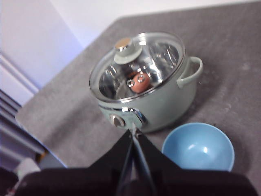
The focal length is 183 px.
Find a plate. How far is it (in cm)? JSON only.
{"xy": [198, 147], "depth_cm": 36.2}
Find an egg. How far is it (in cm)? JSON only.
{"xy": [139, 83], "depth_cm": 46.4}
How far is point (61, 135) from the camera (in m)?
0.579
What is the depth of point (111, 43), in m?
0.874
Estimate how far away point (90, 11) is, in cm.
118.7
